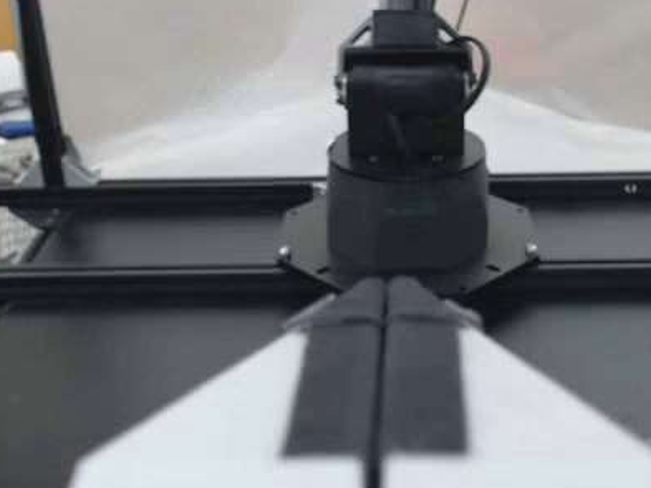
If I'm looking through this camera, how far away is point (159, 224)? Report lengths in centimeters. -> Roughly 96.8 centimetres from the viewpoint.
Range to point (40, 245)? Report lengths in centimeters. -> Point (40, 245) sits about 94.1 centimetres away.
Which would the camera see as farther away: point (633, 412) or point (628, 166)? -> Point (628, 166) is further away.
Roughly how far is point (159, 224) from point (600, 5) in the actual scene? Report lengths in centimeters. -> Just about 47.5 centimetres.
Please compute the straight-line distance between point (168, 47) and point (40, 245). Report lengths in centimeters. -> Approximately 24.2 centimetres.
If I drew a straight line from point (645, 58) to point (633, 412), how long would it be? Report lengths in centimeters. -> Looks like 49.2 centimetres.
